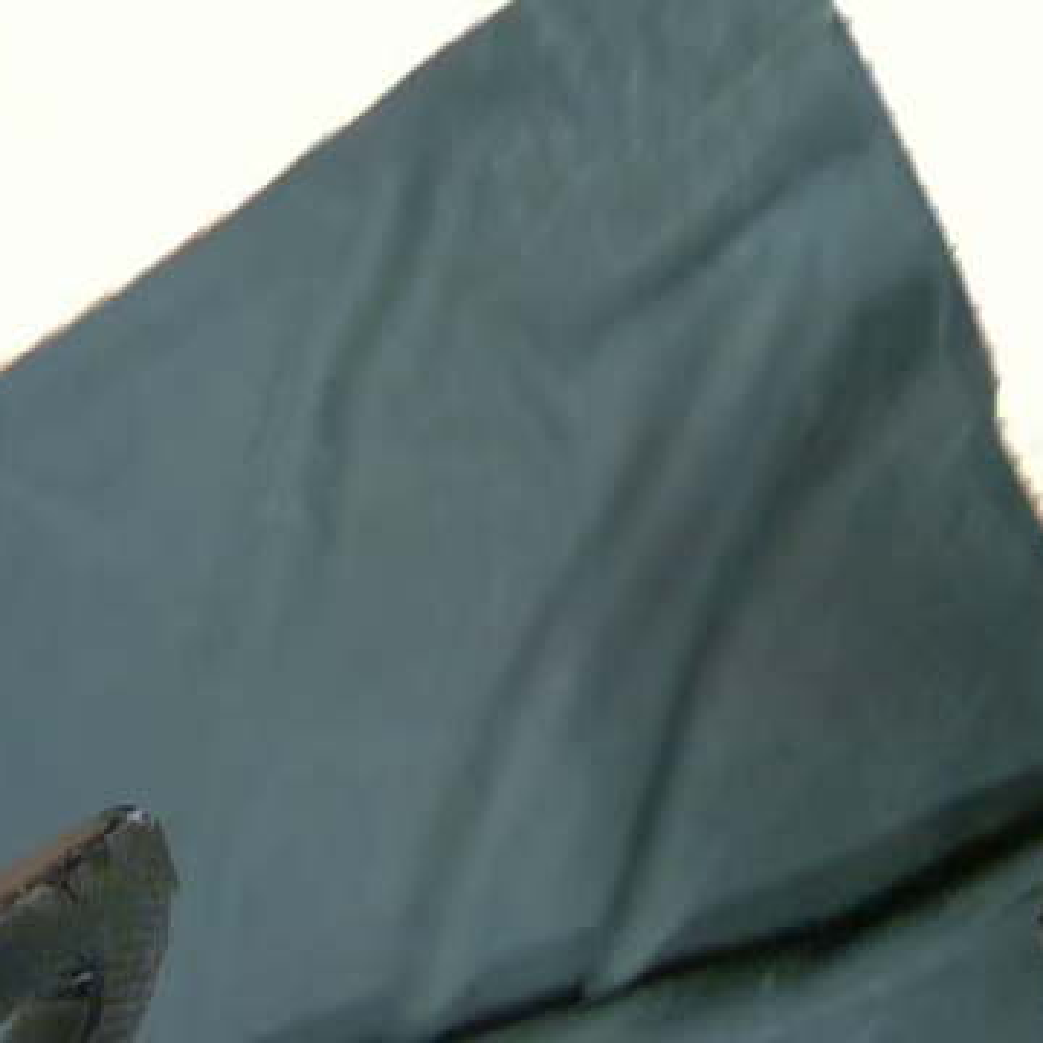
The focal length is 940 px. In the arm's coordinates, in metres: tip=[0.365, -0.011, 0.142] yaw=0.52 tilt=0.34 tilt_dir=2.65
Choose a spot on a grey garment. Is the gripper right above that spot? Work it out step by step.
Grey garment: pixel (476, 560)
Spot straight below the gripper: (717, 573)
Error right in the picture ≈ -0.064 m
Error up in the picture ≈ 0.000 m
Picture right, in the arm's axes = (cos(yaw), sin(yaw)) = (cos(0.52), sin(0.52)) = (0.868, 0.497)
Picture up, in the arm's axes = (-sin(yaw), cos(yaw)) = (-0.497, 0.868)
Move = error right · picture right + error up · picture up = -0.064 · (0.868, 0.497) + 0.000 · (-0.497, 0.868) = (-0.056, -0.032) m
Goal = tip + move = (0.365, -0.011) + (-0.056, -0.032) = (0.309, -0.043) m
Length of the move = √((-0.056)² + (-0.032)²) = 0.064 m
Lined up (within 0.02 m)? 0.064 ≥ 0.02, so no
